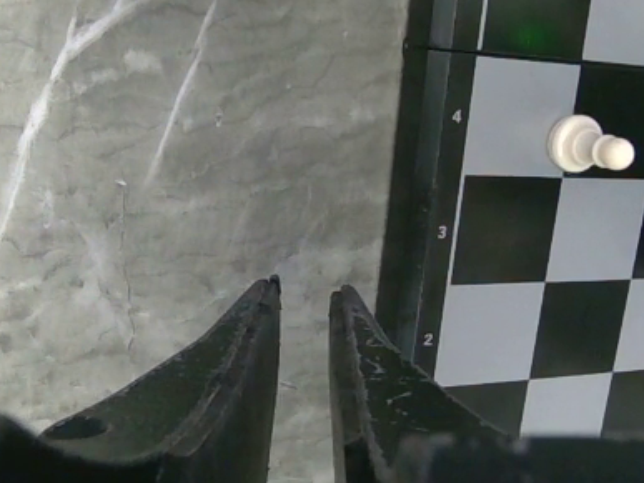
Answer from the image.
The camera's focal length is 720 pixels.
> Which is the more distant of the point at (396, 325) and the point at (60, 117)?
The point at (396, 325).
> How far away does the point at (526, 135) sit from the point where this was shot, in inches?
Approx. 7.7 inches.
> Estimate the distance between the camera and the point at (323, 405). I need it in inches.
Approx. 8.7 inches.
